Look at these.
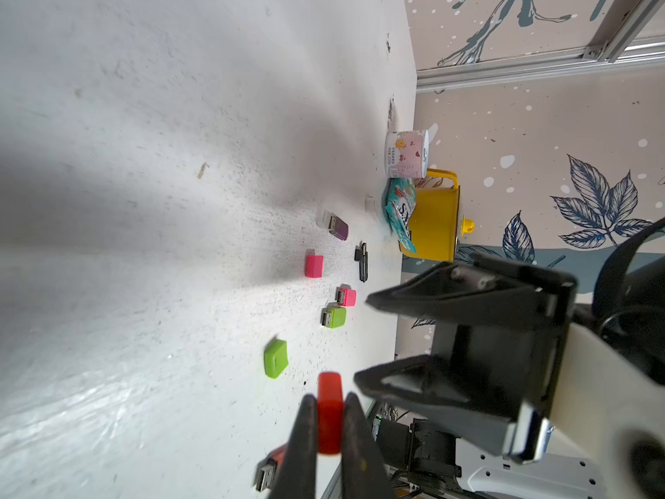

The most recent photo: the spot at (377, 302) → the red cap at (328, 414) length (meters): 0.068
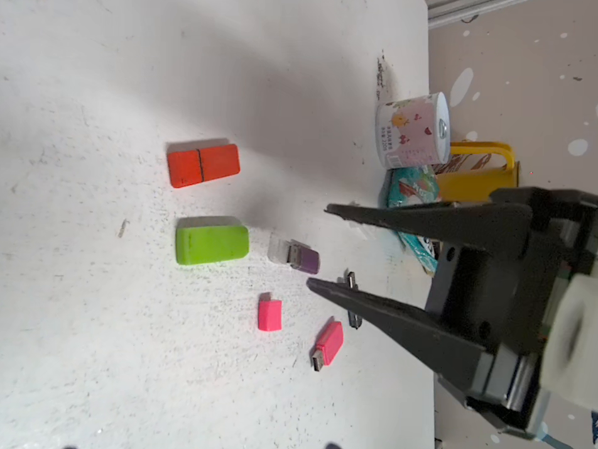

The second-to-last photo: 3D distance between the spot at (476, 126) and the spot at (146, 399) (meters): 0.868
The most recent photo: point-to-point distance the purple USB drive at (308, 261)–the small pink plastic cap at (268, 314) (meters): 0.069
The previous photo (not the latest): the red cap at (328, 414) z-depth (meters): 0.089
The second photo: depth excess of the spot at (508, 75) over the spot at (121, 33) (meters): 0.642
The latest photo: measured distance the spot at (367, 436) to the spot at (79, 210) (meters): 0.399
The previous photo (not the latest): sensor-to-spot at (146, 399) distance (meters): 0.119
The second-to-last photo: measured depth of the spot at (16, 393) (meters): 0.081
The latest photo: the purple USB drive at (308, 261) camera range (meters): 0.333
